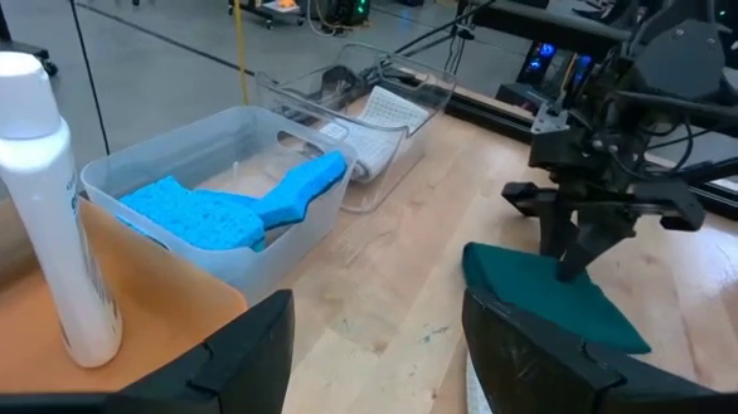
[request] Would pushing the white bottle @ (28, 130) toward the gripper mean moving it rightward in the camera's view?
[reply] Yes
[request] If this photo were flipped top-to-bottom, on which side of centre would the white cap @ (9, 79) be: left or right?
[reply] Left
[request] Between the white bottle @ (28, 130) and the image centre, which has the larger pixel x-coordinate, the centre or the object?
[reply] The centre
